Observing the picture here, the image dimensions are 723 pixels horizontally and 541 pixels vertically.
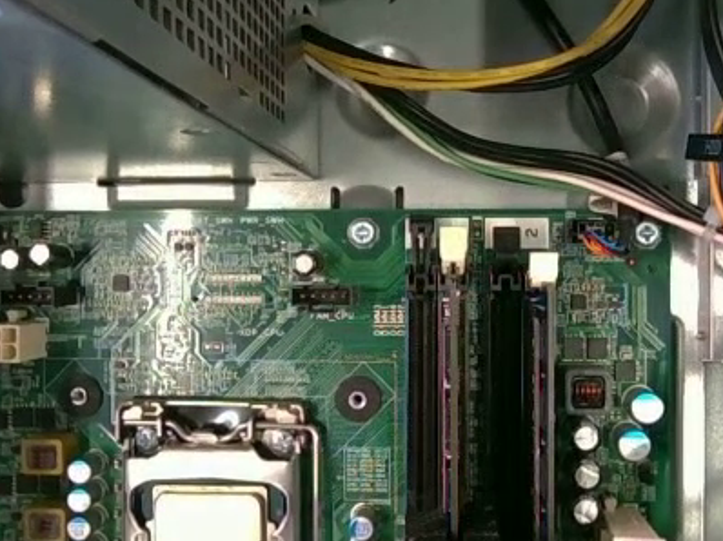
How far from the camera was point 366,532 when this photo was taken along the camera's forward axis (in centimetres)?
18.5

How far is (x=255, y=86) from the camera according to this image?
5.37 inches

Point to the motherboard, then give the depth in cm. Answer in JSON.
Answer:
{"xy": [231, 287], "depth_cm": 19.2}

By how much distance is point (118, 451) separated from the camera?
0.195 m

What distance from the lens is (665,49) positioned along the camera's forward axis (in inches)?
7.34

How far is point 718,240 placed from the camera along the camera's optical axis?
0.165 metres

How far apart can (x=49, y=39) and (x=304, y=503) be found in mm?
143

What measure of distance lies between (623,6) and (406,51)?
0.210 feet

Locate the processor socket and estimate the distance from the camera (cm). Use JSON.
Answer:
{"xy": [207, 532], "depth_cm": 18.7}

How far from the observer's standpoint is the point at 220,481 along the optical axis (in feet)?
0.620

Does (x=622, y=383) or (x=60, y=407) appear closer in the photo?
(x=622, y=383)

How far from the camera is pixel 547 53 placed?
0.625ft

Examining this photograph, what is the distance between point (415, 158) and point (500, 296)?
0.047 m

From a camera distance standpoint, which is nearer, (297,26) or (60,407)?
(297,26)

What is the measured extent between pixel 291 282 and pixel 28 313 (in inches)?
2.84

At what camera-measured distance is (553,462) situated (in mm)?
160

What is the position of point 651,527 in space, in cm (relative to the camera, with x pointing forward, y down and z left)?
(16.2, 5.9, -6.7)

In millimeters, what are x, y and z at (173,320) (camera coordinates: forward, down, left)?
(194, 13, 49)
